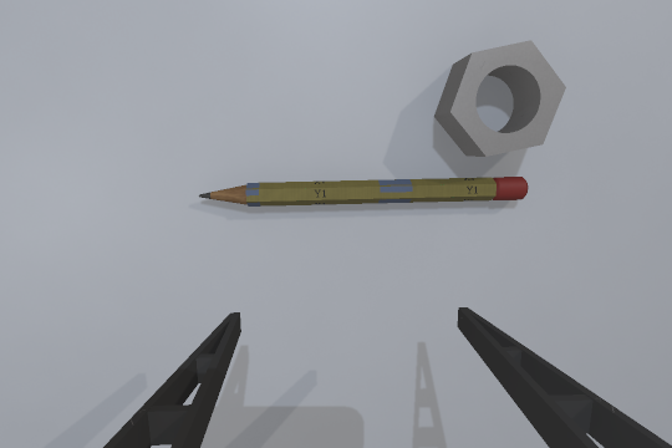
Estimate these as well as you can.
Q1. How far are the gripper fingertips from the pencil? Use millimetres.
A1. approx. 47 mm

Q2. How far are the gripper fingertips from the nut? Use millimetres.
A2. approx. 95 mm

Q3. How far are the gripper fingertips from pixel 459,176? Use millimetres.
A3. approx. 70 mm

